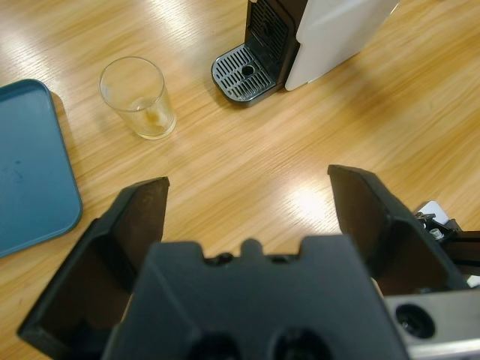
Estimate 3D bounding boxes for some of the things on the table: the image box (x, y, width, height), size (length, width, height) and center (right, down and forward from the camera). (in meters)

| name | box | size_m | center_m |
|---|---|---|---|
| clear glass cup | [99, 56, 77, 84] | [0.079, 0.075, 0.078] | [-0.129, -0.101, 0.304] |

